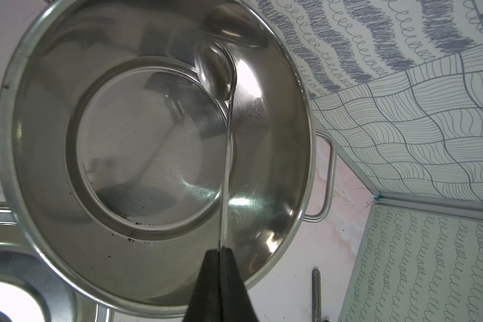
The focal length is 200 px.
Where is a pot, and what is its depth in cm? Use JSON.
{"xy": [108, 140], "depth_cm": 28.3}
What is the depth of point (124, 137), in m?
0.29
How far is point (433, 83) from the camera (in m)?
0.31
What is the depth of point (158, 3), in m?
0.19
